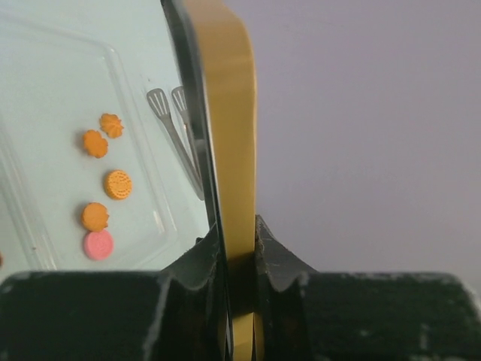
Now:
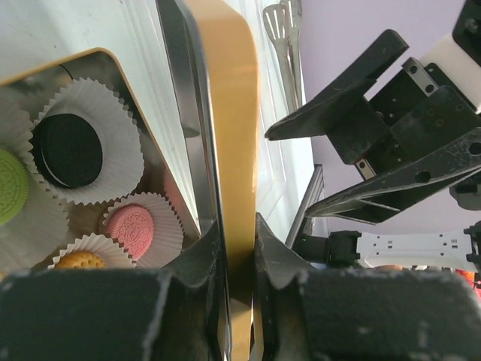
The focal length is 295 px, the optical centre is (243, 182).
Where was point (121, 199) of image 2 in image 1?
out of view
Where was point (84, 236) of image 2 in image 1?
out of view
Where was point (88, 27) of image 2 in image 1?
out of view
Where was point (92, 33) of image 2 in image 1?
out of view
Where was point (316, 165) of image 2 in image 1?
hidden
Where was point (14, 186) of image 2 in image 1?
out of view
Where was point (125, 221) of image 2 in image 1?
out of view
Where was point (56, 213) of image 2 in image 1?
out of view
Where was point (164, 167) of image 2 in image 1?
out of view
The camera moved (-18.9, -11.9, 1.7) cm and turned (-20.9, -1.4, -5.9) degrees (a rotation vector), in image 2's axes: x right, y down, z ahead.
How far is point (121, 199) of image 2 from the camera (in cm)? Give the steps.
Same point in image 1: out of view, so can't triangulate
Depth ≈ 21.6 cm
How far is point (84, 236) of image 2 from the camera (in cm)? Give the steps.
Same point in image 1: out of view, so can't triangulate
Depth ≈ 19.0 cm
